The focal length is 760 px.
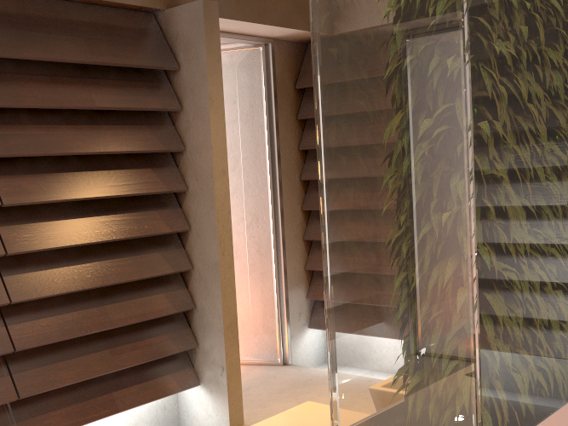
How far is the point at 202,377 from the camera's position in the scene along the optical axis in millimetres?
3624

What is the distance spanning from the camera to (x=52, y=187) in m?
3.02

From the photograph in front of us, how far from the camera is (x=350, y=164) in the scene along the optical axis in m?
1.63

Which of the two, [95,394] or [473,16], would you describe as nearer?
[473,16]

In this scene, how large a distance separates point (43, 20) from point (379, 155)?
2023 mm

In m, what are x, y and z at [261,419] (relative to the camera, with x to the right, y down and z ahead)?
(-0.11, 1.01, 3.68)

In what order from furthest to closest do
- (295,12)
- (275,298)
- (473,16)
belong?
1. (275,298)
2. (295,12)
3. (473,16)

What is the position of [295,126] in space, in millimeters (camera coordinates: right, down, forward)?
(66, -538, 4746)

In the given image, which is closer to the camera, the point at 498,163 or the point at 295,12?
the point at 498,163

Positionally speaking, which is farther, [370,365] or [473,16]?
[370,365]

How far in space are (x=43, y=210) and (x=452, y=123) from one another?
205 centimetres

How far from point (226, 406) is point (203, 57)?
5.34 feet

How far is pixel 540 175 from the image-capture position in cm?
173

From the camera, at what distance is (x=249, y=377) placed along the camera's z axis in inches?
175

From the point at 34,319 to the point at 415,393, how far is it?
190cm

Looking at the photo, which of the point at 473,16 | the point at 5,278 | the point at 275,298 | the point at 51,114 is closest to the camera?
the point at 473,16

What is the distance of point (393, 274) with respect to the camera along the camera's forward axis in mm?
1582

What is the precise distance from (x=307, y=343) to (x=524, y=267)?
3.27 meters

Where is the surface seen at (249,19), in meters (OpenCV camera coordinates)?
(-0.18, -1.03, 4.04)

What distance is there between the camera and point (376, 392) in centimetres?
163

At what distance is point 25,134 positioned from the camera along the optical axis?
294 centimetres

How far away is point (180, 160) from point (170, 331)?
2.68ft

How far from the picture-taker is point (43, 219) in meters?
3.02
